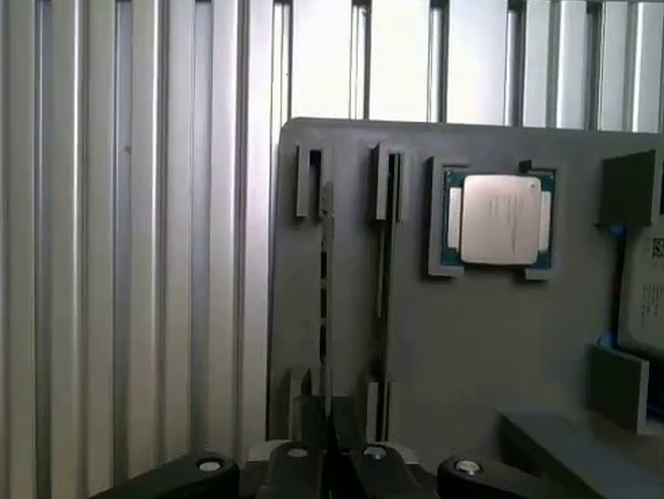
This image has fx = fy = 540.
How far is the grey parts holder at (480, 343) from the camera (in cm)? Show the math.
Physical size ≈ 17.2 cm
Edges: (273, 288), (614, 303)
Size in pixels = √((614 - 273)² + (303 - 288)²) = 341 px
Distance from the camera = focal length · physical size / size in pixels = 540 · 17.2 / 341 = 27.2 cm
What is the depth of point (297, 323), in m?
0.267
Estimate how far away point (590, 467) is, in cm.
20.4
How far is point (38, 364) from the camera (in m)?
0.273
